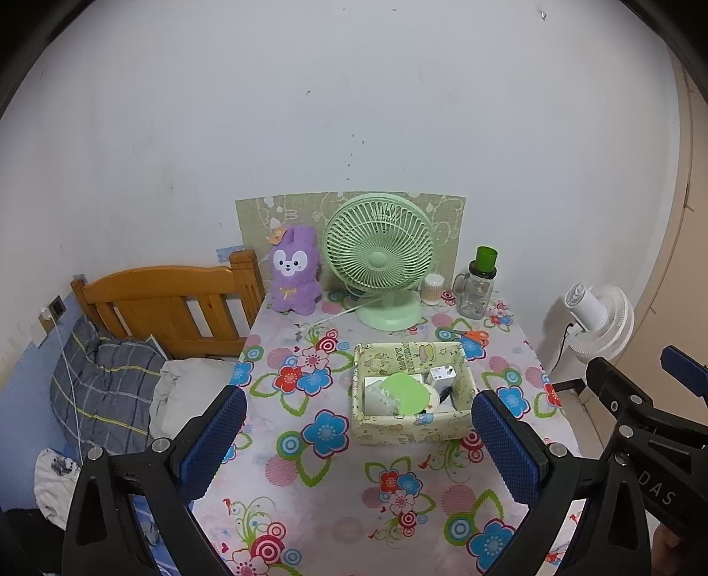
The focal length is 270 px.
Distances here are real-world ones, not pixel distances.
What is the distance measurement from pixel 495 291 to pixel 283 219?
66.5 centimetres

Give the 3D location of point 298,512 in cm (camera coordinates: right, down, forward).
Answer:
(-8.9, 30.9, 32.5)

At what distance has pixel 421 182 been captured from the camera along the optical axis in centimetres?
60.7

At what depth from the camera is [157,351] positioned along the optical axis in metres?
0.833

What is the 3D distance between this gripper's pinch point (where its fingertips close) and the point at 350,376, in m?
0.427

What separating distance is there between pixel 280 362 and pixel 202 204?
18.81 inches

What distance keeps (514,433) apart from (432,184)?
65.4cm

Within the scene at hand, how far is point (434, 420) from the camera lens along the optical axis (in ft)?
1.190

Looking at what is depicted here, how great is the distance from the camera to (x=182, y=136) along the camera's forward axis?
19.21 inches

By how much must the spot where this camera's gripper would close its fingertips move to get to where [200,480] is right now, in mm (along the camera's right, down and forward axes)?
(-50, 20, -67)

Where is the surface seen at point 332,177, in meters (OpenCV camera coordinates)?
(-0.061, -0.320, 0.599)

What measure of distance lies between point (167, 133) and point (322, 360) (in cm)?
72.6

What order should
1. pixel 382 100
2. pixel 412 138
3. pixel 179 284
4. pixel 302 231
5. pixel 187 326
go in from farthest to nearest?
pixel 187 326 → pixel 179 284 → pixel 302 231 → pixel 412 138 → pixel 382 100

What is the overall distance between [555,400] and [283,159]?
2.738 feet

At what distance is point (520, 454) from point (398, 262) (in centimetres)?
44.8

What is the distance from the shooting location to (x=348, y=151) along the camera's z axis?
1.836 ft

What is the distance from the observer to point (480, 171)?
578mm

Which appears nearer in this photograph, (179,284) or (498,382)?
(498,382)

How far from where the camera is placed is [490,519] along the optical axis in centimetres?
29.2

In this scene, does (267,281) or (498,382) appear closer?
(498,382)

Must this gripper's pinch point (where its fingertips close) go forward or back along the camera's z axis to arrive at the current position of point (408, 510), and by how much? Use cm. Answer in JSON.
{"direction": "forward", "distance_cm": 19.6}

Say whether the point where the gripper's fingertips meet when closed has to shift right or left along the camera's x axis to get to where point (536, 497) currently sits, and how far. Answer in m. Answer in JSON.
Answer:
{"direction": "right", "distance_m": 0.053}

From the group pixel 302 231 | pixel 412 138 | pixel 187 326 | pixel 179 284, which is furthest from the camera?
pixel 187 326

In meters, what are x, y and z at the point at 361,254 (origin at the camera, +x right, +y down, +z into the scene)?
(0.007, -0.102, 0.493)

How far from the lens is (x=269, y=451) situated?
0.409 meters

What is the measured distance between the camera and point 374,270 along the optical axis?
1.677 feet

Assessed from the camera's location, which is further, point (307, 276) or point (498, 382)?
point (307, 276)
